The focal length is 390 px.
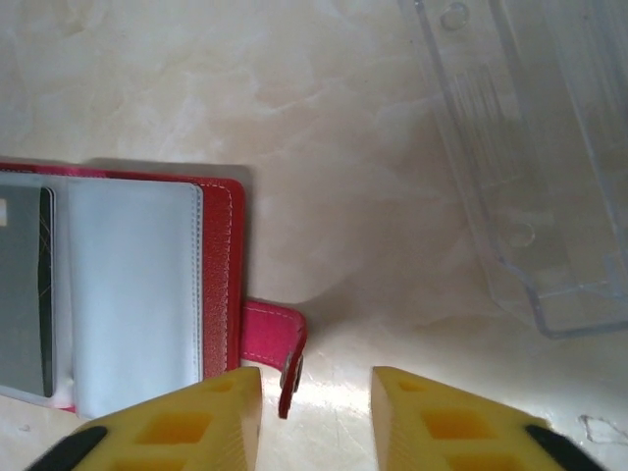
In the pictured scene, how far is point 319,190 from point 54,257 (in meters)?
0.109

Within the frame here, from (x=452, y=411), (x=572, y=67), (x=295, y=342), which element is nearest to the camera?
(x=452, y=411)

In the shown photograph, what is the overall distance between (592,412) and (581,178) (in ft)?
0.210

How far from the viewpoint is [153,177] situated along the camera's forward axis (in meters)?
0.142

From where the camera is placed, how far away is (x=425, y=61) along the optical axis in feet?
0.359

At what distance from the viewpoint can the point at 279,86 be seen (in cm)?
12.4

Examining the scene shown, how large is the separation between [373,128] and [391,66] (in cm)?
1.8

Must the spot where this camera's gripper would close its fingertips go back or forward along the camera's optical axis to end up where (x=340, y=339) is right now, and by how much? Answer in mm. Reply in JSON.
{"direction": "forward", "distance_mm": 32}

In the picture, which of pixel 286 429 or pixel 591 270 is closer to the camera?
pixel 591 270

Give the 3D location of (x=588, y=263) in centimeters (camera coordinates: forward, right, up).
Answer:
(10.1, 7.3, -0.6)

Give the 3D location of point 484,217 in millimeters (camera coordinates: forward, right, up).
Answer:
(109, 48, 6)

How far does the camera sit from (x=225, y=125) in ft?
0.432

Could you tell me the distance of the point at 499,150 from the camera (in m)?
0.106

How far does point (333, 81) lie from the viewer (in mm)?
119

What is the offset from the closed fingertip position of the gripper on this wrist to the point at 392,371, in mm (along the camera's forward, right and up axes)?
(-8, 17, 6)

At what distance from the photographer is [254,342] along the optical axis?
0.134 metres

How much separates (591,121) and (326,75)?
0.074m

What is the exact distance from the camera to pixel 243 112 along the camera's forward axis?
0.129 metres

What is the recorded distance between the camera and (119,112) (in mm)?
145

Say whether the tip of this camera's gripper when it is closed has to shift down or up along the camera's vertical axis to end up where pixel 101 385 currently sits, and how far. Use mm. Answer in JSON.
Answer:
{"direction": "down", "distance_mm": 23}

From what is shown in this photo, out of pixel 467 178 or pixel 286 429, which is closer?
pixel 467 178

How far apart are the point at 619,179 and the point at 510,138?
0.028 m

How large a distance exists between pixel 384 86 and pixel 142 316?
115mm

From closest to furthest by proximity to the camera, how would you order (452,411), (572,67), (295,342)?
(452,411) < (572,67) < (295,342)

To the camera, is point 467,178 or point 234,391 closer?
point 234,391

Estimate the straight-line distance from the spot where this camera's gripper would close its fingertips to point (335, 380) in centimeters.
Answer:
3.7

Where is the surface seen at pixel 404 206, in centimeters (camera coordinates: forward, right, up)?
(11.5, 2.7, 1.0)
